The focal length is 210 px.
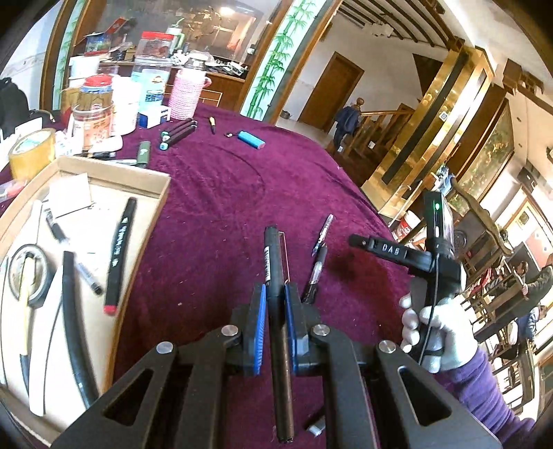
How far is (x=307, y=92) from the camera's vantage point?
13.078ft

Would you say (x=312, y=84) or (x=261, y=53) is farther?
(x=312, y=84)

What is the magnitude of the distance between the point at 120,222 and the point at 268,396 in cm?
22.1

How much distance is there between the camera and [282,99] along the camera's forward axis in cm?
118.2

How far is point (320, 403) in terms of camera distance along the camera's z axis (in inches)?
6.05

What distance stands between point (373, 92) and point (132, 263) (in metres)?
5.582

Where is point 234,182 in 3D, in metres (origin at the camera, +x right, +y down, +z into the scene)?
(-0.070, -0.086, 0.356)

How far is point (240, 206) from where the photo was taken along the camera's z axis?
316 millimetres

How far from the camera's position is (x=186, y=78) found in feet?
1.244

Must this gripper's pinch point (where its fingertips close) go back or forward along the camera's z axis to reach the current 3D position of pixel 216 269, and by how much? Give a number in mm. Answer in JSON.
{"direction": "forward", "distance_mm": 93}

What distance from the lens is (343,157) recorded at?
3.100 meters

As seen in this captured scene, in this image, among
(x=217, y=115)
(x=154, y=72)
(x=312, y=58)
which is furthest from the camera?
(x=312, y=58)

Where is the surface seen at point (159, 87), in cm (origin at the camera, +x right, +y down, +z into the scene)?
(-27.0, -33.8, 35.4)

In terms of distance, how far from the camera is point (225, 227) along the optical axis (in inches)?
10.74

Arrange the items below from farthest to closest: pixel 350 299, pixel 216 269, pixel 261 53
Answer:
pixel 261 53
pixel 350 299
pixel 216 269

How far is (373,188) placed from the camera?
2.193 m

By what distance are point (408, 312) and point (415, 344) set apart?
43 mm

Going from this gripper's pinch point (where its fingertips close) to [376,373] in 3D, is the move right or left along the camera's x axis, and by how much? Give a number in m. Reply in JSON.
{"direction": "right", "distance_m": 0.037}

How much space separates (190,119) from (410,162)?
2.110 meters

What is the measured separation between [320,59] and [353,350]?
16.951ft

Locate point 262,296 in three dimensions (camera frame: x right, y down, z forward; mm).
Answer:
(-6, 34, 107)

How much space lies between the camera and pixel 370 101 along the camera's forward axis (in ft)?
13.171

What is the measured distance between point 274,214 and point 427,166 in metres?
2.196

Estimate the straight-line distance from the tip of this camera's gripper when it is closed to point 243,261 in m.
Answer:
0.122

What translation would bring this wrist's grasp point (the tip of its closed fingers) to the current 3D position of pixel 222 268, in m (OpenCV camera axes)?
(-0.058, 0.005, 0.097)

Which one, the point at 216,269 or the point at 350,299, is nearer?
the point at 216,269
